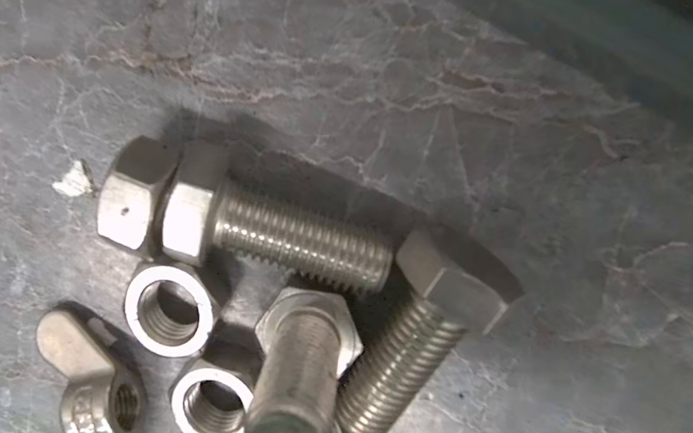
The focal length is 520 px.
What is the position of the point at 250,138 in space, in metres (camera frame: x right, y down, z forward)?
(-0.024, -0.018, 0.126)

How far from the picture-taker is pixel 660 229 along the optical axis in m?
0.13

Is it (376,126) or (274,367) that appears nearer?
(274,367)

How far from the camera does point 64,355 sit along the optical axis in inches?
5.26

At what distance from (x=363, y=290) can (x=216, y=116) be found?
0.05 meters

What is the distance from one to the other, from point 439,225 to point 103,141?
0.09 meters

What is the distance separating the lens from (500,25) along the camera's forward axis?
11.9 cm

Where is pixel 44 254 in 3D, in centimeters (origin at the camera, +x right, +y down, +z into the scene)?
(-8.5, 1.0, 13.4)

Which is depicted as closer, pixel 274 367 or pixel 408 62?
pixel 274 367

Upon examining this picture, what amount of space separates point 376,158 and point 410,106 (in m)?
0.01

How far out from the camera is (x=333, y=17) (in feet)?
0.39

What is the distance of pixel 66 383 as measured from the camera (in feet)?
0.47

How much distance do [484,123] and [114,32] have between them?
89 millimetres

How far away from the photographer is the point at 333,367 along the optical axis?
11.0 cm

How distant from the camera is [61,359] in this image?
134 mm

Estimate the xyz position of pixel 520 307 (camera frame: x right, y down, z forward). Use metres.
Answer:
(0.040, 0.021, 0.133)

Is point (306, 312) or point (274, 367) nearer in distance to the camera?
point (274, 367)

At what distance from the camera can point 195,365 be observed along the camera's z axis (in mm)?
126

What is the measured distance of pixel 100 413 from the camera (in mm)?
125

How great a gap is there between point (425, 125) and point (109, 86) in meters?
0.08

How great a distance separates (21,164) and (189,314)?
0.06 m
